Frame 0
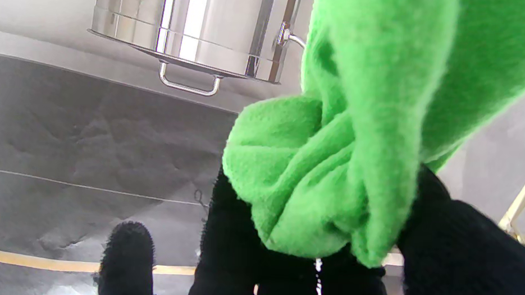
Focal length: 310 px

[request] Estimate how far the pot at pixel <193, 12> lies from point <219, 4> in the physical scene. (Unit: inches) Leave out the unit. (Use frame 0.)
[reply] 1.6
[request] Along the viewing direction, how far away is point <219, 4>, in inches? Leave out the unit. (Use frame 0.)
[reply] 18.5
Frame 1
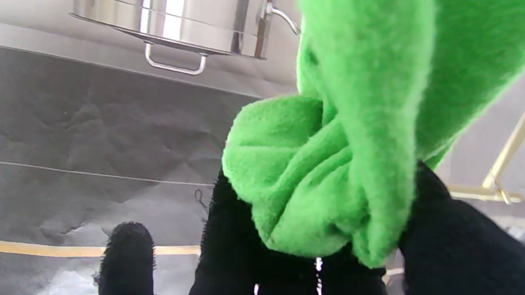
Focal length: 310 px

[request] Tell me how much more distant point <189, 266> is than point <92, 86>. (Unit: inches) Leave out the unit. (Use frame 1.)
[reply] 5.1
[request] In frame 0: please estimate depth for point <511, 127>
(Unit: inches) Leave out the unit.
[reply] 27.9
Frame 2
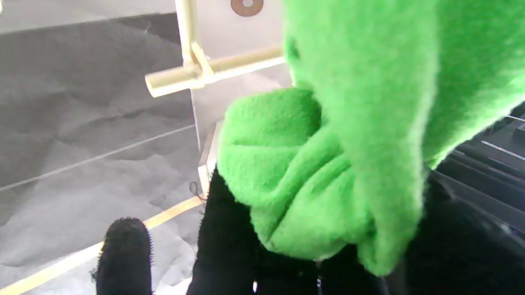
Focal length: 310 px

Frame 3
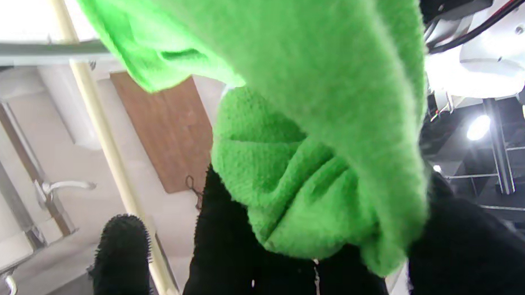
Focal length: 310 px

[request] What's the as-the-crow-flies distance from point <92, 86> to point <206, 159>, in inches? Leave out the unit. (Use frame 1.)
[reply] 8.0
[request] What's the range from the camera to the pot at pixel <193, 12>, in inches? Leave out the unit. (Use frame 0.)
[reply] 18.4
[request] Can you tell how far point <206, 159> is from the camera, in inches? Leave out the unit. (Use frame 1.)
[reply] 21.6
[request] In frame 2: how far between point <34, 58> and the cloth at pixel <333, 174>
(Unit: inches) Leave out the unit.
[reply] 17.1
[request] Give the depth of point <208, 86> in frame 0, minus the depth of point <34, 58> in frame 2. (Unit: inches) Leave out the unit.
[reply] 4.3
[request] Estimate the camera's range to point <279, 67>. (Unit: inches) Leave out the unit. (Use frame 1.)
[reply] 20.8
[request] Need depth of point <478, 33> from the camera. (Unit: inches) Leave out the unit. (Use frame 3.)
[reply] 10.3
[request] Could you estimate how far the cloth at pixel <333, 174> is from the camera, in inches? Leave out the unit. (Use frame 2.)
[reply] 3.1
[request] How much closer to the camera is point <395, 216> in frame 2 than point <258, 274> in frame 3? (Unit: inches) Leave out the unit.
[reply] 1.0
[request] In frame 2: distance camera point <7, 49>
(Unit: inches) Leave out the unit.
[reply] 14.5
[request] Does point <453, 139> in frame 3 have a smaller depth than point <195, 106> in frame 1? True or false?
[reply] False
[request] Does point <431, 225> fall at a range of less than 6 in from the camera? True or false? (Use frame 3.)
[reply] True
